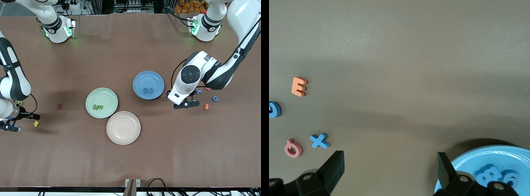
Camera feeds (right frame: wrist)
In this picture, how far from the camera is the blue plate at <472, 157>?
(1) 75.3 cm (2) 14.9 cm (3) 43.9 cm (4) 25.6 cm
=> 4
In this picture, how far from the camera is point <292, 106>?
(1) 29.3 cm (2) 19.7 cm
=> 1
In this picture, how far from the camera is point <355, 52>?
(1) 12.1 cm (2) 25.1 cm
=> 2
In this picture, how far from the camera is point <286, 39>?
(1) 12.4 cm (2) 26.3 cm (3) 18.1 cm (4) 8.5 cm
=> 2
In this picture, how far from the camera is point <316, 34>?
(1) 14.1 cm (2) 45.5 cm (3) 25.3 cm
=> 3
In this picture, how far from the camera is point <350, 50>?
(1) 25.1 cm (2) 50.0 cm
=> 1
